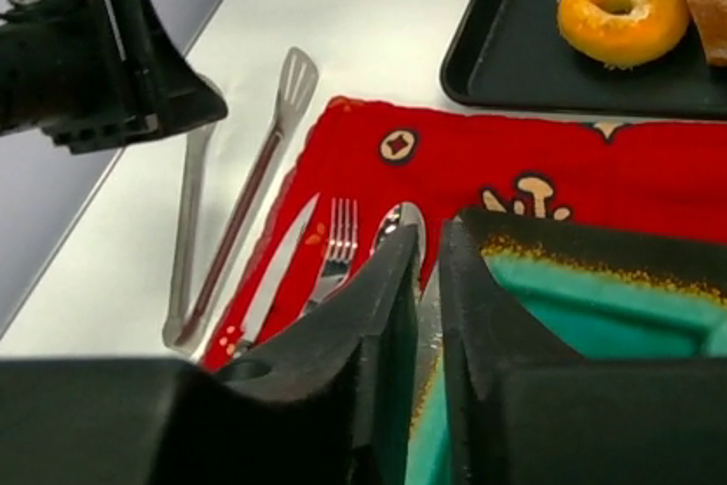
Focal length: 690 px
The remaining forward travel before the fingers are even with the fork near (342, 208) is 8.3 inches.
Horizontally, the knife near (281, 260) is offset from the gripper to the left.
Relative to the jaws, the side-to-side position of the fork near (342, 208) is 2.9 inches to the left.
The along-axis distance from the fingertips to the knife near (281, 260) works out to 7.2 inches.
